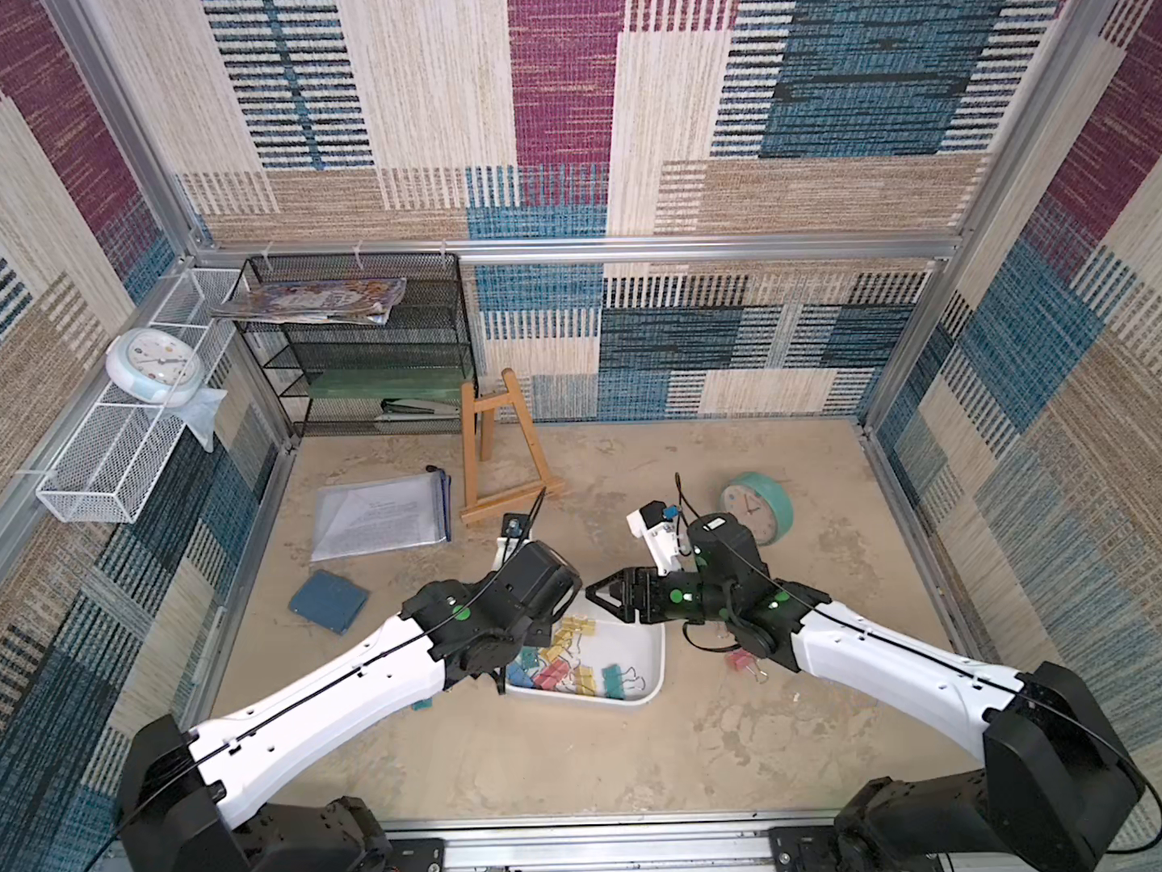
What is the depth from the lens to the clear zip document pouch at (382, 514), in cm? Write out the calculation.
Physical size ≈ 24.3 cm
Edge pixels: (315, 525), (450, 503)
Apparent size = √((450 - 315)² + (525 - 503)²) = 137 px
Focal length ≈ 610 px
Distance from the camera = focal length × physical size / apparent size = 610 × 24.3 / 137 = 108.2 cm
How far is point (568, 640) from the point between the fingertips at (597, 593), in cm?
16.4
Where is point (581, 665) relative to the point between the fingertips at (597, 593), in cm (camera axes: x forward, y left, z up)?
10.6, 1.8, -12.6
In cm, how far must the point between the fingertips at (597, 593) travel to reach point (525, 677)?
18.7
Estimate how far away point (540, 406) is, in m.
1.23
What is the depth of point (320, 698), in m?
0.46
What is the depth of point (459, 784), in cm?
81.9
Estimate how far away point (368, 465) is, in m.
1.18
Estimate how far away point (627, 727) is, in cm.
86.0
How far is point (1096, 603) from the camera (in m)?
0.76
